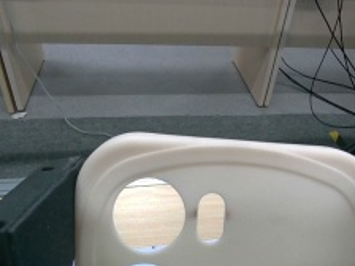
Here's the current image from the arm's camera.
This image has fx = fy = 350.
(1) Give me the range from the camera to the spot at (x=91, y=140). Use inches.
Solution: 58.4 inches
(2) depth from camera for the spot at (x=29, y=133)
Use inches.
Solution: 58.8 inches
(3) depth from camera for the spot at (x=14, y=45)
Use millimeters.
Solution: 1541 millimeters
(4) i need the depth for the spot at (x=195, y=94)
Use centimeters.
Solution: 182.2 centimeters
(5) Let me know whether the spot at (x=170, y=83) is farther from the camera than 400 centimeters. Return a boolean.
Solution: False
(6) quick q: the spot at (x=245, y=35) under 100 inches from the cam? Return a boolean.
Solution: True
